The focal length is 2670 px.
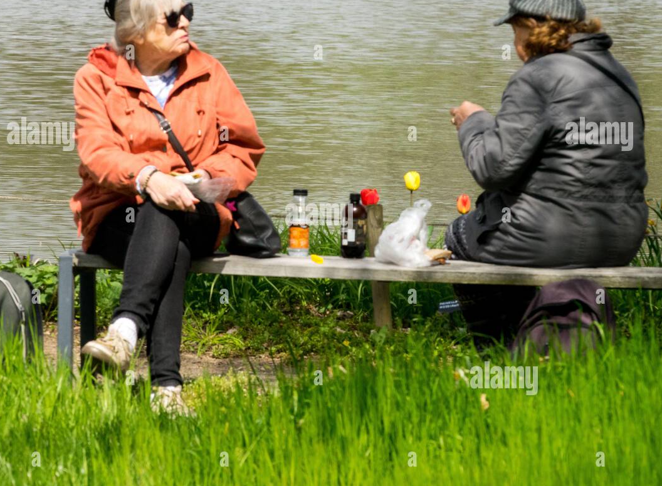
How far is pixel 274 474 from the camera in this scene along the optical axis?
725cm

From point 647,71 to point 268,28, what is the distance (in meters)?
7.91

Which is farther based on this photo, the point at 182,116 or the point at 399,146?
the point at 399,146

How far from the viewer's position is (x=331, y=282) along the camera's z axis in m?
13.2

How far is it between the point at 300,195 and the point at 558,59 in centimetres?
182

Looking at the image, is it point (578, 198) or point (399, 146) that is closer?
point (578, 198)

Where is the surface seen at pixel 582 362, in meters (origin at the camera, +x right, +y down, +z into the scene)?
(0.83, 0.40, 8.82)

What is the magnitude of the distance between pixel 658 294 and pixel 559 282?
3.10 meters

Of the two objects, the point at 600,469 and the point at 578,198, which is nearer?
the point at 600,469

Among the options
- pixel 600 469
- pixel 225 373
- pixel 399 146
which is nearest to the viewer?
pixel 600 469

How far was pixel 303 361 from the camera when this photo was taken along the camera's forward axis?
9.35 metres

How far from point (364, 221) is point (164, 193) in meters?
2.06

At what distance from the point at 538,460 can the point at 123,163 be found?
3152 mm

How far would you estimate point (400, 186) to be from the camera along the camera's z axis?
19.6 meters

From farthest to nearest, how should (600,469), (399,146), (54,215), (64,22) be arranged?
1. (64,22)
2. (399,146)
3. (54,215)
4. (600,469)

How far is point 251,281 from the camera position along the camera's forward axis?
13.0m

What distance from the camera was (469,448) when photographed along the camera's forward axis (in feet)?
24.8

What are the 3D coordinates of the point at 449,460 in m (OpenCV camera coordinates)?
(0.33, 0.61, 7.44)

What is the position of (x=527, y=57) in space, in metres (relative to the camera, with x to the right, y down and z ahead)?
(0.74, -0.70, 10.03)

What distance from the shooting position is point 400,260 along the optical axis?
402 inches

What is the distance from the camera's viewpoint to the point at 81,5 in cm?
4445

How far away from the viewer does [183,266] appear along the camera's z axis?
10154 millimetres

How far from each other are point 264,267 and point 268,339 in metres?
2.08
